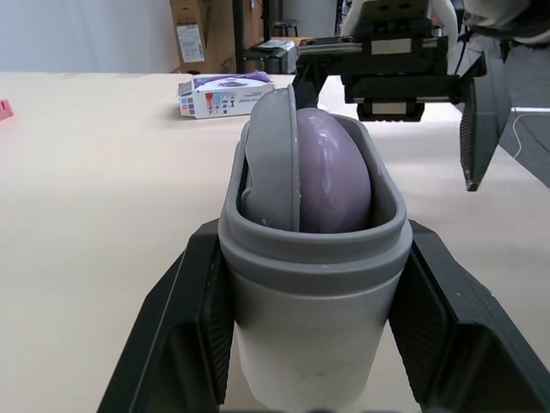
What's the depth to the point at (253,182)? 0.072 metres from the camera.
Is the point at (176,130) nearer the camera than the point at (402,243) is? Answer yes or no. no
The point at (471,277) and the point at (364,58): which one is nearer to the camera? I'd say the point at (471,277).
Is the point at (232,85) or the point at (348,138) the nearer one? Going with the point at (348,138).
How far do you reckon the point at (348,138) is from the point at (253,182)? Around 0.026 metres, point to point.
